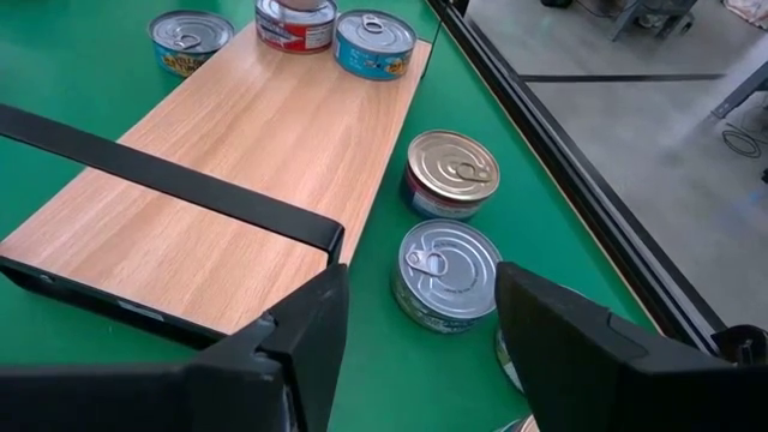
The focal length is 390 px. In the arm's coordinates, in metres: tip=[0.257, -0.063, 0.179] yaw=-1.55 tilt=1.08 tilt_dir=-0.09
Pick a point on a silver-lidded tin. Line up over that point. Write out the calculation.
Silver-lidded tin: at (444, 277)
Going straight down, the gripper lands at: (351, 413)
Gap right in the picture ≈ 0.067 m
Gap up in the picture ≈ 0.102 m
Picture right, in the arm's axes = (cos(yaw), sin(yaw)) = (cos(-1.55), sin(-1.55)) = (0.021, -1.000)
Picture up, in the arm's axes = (-sin(yaw), cos(yaw)) = (1.000, 0.021)
Move = gap right × picture right + gap up × picture up = 0.067 × (0.021, -1.000) + 0.102 × (1.000, 0.021) = (0.103, -0.065) m
New position = tip + move = (0.257, -0.063) + (0.103, -0.065) = (0.360, -0.128) m
Length of the move = √(0.103² + (-0.065)²) = 0.122 m
Lined up to begin with (within 0.02 m)? 0.122 ≥ 0.02, so no
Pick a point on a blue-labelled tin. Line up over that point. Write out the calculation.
Blue-labelled tin: at (375, 40)
Going straight down, the gripper lands at: (351, 413)
Gap right in the picture ≈ 0.001 m
Gap up in the picture ≈ 0.337 m
Picture right, in the arm's axes = (cos(yaw), sin(yaw)) = (cos(-1.55), sin(-1.55)) = (0.021, -1.000)
Picture up, in the arm's axes = (-sin(yaw), cos(yaw)) = (1.000, 0.021)
Move = gap right × picture right + gap up × picture up = 0.001 × (0.021, -1.000) + 0.337 × (1.000, 0.021) = (0.337, 0.006) m
New position = tip + move = (0.257, -0.063) + (0.337, 0.006) = (0.594, -0.057) m
Length of the move = √(0.337² + 0.006²) = 0.337 m
Lined up to begin with (within 0.02 m)? 0.337 ≥ 0.02, so no
